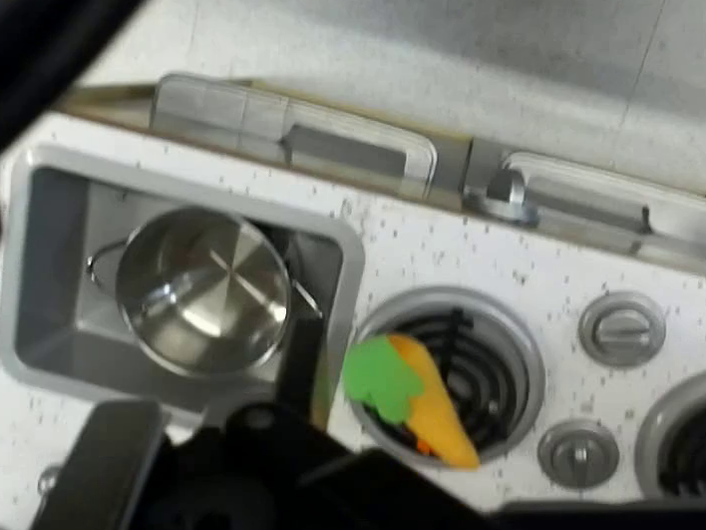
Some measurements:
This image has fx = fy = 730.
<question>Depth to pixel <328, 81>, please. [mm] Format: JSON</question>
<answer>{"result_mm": 1058}</answer>
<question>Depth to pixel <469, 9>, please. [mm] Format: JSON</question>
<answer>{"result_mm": 989}</answer>
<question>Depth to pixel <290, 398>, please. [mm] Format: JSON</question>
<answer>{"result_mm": 125}</answer>
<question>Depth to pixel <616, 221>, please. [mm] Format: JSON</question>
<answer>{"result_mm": 557}</answer>
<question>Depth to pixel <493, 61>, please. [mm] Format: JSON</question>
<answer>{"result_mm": 998}</answer>
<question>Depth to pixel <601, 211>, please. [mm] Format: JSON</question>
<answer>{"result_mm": 563}</answer>
